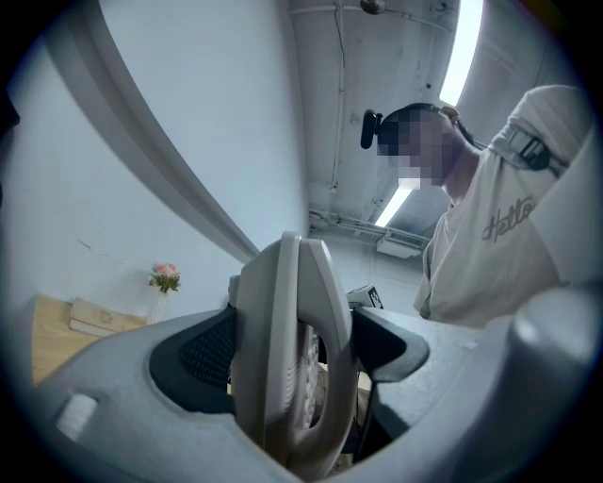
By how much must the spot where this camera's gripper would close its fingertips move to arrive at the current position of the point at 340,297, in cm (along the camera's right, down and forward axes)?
(1.8, -1.6, -2.3)

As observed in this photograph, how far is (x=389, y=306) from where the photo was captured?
8.685ft

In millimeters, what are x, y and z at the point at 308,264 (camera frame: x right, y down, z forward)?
(6, 17, 96)

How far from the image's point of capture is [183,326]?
63 mm

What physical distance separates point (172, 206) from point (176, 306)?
0.610 metres

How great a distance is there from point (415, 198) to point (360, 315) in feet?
9.321

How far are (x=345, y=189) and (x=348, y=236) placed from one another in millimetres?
1380

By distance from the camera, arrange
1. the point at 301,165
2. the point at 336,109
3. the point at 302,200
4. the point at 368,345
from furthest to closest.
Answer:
1. the point at 302,200
2. the point at 301,165
3. the point at 336,109
4. the point at 368,345

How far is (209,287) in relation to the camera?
3.147 ft

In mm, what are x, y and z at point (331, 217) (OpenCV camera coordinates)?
(665, -474, 2960)

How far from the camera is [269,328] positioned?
8.4cm

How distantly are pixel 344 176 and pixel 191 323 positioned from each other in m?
2.511

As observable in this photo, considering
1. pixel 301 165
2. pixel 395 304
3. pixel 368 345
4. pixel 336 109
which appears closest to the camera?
pixel 368 345

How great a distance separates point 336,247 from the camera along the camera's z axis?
3.364 metres

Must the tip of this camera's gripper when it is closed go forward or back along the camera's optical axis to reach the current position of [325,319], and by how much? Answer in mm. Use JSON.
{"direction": "back", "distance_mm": 27}

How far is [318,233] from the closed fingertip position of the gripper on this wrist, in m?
3.507

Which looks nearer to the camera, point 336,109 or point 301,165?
point 336,109

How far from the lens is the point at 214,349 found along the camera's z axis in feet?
0.233

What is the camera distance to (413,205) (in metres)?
2.138

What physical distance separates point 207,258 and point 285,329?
1.048m

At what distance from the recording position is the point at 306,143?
180.9 centimetres

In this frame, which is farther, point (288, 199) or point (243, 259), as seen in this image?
point (288, 199)

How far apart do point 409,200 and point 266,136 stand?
2462 mm

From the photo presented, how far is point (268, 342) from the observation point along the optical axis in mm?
82

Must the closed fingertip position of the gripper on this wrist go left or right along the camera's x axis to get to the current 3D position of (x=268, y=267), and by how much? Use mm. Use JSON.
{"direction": "left", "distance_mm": 31}

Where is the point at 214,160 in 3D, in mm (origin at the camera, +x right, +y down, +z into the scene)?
(-431, -399, 603)

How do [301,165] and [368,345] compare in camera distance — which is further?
[301,165]
